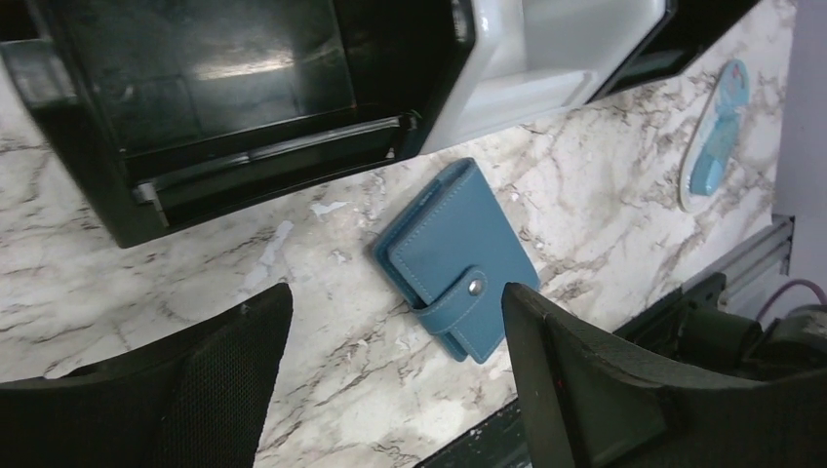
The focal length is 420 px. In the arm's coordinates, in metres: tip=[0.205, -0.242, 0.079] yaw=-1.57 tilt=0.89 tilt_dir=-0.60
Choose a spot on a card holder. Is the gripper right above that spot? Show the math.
Card holder: pixel (449, 253)
Going straight down, the gripper lands at: (318, 256)
Error right in the image ≈ 0.065 m
Error up in the image ≈ -0.003 m
Image right, in the arm's axes = (cos(yaw), sin(yaw)) = (cos(-1.57), sin(-1.57)) = (0.001, -1.000)
Image up, in the arm's axes = (-sin(yaw), cos(yaw)) = (1.000, 0.001)
Move = error right × image right + error up × image up = 0.065 × (0.001, -1.000) + (-0.003) × (1.000, 0.001) = (-0.003, -0.065) m
New position = tip + move = (0.205, -0.242) + (-0.003, -0.065) = (0.202, -0.307) m
Length of the move = √((-0.003)² + (-0.065)²) = 0.065 m
Lined up (within 0.02 m)? 0.065 ≥ 0.02, so no
